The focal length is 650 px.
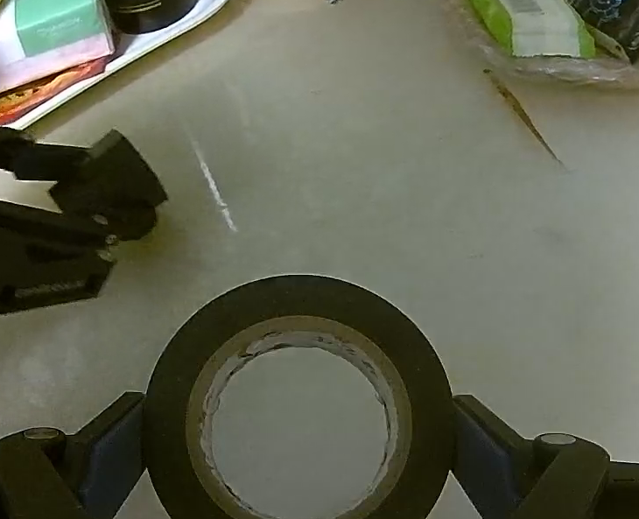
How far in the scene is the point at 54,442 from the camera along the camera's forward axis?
0.10m

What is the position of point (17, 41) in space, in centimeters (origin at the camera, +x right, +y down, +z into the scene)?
(-19.4, -14.0, 37.4)

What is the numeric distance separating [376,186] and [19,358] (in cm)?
19.8

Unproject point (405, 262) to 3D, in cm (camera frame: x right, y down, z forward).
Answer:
(3.9, 0.1, 29.6)

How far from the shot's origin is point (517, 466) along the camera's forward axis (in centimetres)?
9.8

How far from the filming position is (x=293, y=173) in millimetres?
339

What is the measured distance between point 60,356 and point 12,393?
0.101 ft

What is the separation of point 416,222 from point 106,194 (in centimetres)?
14.6

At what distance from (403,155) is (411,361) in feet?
0.70

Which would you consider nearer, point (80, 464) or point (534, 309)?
point (80, 464)

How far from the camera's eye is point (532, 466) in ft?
0.32

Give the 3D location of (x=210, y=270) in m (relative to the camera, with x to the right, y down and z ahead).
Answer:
(-0.052, 0.005, 0.311)

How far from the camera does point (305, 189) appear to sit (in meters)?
0.33

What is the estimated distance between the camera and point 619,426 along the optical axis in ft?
0.77

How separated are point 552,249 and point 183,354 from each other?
0.20 m

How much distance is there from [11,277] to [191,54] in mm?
256

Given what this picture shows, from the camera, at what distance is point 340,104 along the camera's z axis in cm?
36.6

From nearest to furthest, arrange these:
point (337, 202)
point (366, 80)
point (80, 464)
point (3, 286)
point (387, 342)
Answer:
point (80, 464) < point (387, 342) < point (3, 286) < point (337, 202) < point (366, 80)

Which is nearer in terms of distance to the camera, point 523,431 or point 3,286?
point 3,286

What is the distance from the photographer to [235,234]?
32.2 cm

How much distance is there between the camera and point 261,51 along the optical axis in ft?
1.33

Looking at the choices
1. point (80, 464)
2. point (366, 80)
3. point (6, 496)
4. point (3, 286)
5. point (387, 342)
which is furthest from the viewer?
point (366, 80)
